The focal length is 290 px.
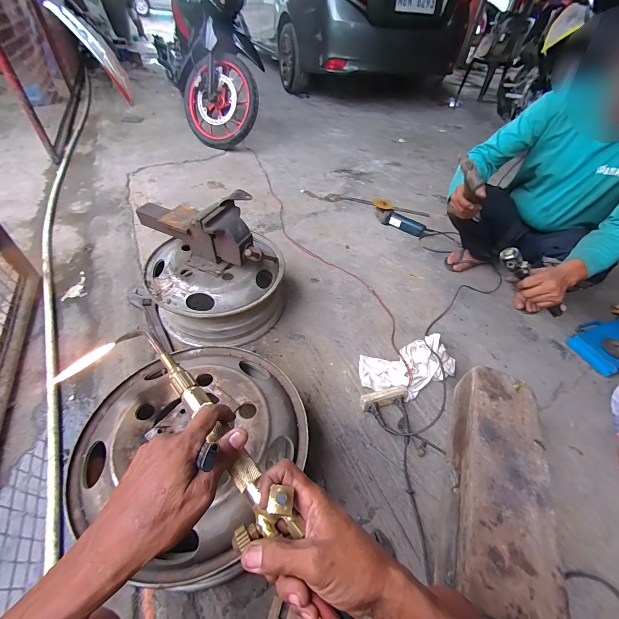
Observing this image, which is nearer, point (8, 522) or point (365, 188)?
point (8, 522)

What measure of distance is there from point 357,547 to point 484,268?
1.371m

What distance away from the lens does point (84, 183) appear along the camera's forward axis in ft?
5.727

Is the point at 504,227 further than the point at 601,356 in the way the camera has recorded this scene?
Yes

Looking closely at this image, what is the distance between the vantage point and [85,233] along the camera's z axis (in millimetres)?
1325

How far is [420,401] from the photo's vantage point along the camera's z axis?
0.871 meters

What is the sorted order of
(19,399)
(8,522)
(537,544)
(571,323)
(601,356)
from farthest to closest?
(571,323) > (601,356) > (19,399) > (8,522) > (537,544)

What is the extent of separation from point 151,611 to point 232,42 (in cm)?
287.7

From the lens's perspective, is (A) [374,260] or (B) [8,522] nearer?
(B) [8,522]

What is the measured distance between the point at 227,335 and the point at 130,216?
3.233ft

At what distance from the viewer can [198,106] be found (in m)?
2.138

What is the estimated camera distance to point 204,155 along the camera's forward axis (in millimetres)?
2031

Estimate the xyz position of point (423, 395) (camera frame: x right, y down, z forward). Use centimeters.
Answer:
(34.3, 26.1, 88.0)

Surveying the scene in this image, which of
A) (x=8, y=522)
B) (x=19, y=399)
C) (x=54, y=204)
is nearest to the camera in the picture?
(x=8, y=522)

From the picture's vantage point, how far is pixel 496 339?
1057 mm

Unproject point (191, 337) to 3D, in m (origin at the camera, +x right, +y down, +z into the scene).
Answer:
(-0.382, 0.090, 0.942)

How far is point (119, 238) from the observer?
1.335 m

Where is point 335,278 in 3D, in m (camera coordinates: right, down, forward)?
(0.110, -0.128, 1.217)

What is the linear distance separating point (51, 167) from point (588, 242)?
2.602 meters

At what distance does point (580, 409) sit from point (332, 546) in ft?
3.373

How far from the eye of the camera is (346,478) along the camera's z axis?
71.5 centimetres

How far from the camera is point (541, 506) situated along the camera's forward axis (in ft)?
1.831

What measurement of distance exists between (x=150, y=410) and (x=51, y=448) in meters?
0.365
